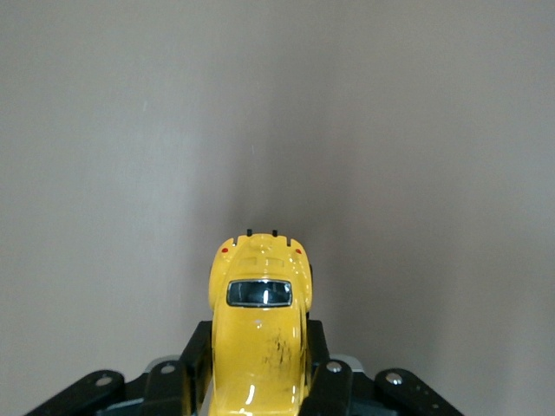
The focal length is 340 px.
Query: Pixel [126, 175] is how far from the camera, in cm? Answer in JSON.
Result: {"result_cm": 25.6}
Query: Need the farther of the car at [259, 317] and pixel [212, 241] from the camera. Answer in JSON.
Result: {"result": "pixel [212, 241]"}
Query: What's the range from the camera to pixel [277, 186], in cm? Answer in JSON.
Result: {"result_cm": 27.8}
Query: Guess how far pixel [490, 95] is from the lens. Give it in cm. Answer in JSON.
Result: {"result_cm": 30.7}
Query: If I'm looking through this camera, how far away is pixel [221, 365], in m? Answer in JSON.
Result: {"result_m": 0.135}
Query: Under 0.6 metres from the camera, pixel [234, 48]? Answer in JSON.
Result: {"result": true}
